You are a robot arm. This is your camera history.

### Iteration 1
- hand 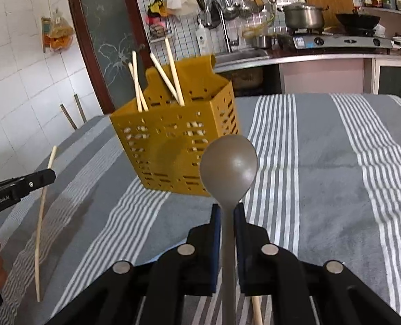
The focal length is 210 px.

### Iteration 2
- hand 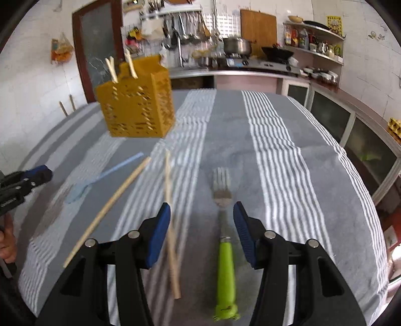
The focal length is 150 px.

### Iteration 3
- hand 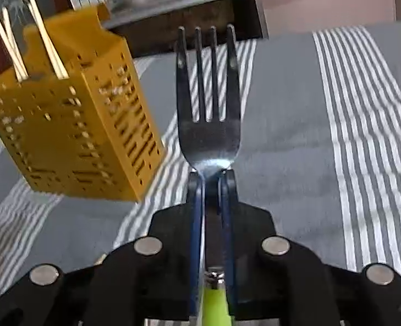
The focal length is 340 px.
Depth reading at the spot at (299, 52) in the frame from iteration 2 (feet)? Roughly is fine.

4

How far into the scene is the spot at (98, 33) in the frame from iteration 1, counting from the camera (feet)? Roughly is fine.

4

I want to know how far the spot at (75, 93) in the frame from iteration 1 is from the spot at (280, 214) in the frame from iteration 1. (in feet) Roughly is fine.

7

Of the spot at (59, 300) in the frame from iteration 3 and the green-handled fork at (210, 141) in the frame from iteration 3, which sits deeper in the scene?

green-handled fork at (210, 141) in the frame from iteration 3

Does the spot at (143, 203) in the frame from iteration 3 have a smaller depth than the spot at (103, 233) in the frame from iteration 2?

nope

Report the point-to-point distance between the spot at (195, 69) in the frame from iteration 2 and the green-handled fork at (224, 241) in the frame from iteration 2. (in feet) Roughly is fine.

4

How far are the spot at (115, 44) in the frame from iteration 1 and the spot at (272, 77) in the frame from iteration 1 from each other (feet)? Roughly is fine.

4

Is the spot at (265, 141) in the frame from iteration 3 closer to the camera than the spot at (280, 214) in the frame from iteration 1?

nope

